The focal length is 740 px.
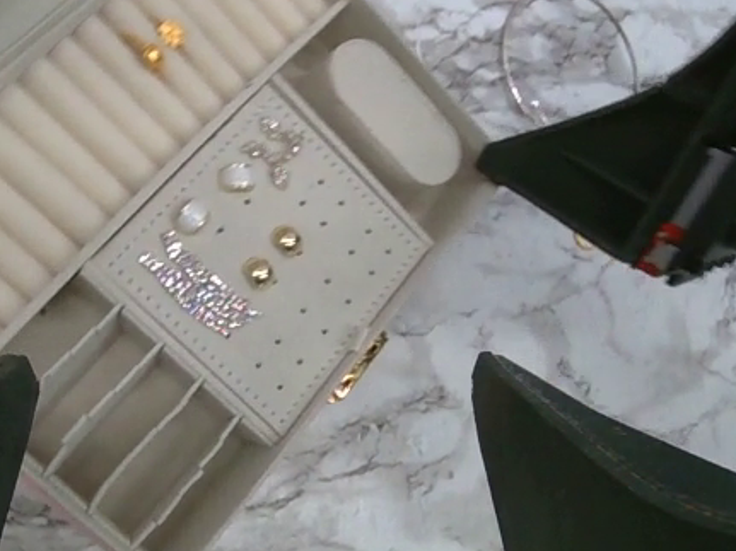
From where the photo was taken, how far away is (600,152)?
0.298 metres

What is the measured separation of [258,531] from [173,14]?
236 mm

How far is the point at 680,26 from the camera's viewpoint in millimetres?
533

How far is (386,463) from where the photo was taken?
38.7 centimetres

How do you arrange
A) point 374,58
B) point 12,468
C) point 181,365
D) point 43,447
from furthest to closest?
point 374,58 → point 181,365 → point 43,447 → point 12,468

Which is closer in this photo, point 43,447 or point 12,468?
point 12,468

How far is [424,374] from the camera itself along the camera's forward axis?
1.323 feet

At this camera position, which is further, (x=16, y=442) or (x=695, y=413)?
(x=695, y=413)

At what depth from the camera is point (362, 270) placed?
0.302 m

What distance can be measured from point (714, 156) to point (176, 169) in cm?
18.8

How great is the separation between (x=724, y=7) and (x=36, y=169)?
50.8 cm

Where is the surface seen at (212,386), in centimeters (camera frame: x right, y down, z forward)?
(-5.7, 4.1, 26.6)

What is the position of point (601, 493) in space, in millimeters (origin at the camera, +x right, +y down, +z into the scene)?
(28, 27, 93)

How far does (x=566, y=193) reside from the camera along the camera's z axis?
306 mm

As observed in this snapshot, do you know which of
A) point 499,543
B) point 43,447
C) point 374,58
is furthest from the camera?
point 499,543

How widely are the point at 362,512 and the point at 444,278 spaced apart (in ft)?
0.435

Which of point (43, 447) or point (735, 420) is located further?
point (735, 420)

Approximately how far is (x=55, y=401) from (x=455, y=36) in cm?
30.6

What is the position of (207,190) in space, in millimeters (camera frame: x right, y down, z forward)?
(-61, -32, 275)

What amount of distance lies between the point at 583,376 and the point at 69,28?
0.344 metres

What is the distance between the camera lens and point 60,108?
0.252m

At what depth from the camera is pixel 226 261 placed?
0.904 ft

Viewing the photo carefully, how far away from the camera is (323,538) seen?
14.39 inches
